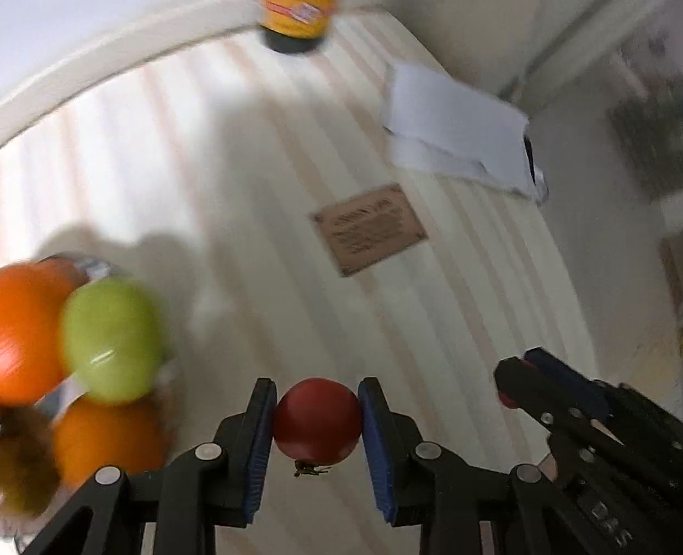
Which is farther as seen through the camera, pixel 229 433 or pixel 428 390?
pixel 428 390

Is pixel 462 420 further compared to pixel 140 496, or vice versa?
pixel 462 420

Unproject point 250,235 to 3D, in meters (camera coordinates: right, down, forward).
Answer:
(-0.062, -0.029, 0.226)

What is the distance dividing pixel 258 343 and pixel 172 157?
0.505ft

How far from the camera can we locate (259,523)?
18.8 cm

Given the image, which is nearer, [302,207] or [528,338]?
[302,207]

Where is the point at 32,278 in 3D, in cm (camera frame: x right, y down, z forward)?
(-15.2, -0.3, 11.6)

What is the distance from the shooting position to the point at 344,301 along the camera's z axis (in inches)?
9.20

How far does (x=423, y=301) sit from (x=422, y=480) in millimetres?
187

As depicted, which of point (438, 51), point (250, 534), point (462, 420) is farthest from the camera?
point (438, 51)

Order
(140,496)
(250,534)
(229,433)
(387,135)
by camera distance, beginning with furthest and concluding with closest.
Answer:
(387,135)
(250,534)
(229,433)
(140,496)

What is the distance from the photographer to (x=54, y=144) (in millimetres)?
197

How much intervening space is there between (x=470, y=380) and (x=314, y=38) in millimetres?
321

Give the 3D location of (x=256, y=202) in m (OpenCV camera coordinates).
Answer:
(-0.060, -0.054, 0.231)

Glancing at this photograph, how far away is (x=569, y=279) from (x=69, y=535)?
0.401m

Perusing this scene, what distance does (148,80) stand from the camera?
0.228 m

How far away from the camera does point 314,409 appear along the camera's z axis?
10.4 centimetres

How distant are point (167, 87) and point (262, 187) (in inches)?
5.35

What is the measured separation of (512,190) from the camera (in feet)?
0.978

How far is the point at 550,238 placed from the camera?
0.302 metres

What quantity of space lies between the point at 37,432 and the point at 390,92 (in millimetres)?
374

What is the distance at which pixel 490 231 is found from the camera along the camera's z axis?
0.279 m

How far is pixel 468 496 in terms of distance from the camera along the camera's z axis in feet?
0.188
